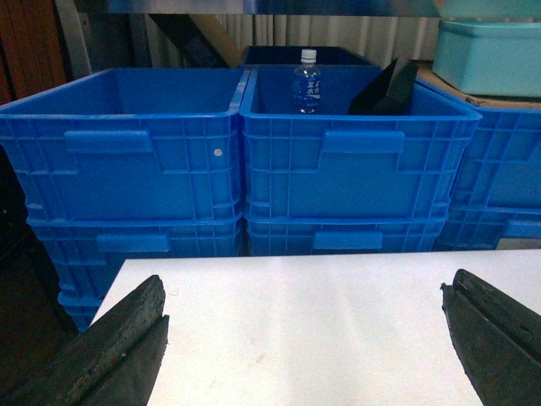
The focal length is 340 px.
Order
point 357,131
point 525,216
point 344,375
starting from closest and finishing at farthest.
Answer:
point 344,375 → point 357,131 → point 525,216

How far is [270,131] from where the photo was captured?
43.2cm

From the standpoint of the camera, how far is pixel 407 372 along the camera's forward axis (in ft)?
1.16

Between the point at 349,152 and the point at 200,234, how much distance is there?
24.3cm

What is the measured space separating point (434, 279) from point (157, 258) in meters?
0.41

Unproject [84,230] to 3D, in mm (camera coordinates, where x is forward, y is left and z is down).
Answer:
(496, 280, 28)

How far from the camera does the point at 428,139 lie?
1.462 feet

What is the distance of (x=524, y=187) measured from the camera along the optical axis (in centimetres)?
52.8

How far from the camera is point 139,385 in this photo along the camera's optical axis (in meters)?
0.09

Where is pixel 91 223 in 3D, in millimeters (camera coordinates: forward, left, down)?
(486, 265, 18)

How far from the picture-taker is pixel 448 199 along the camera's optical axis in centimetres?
50.3

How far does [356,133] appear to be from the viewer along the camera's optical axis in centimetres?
42.8

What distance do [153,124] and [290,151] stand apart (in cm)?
17.3

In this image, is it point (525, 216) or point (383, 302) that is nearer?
point (383, 302)

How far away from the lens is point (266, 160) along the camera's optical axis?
0.46 metres

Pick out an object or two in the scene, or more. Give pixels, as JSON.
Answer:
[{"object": "shiny steel bar", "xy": [254, 6]}]

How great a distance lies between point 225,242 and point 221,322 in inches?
5.52

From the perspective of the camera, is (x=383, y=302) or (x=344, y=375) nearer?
(x=344, y=375)
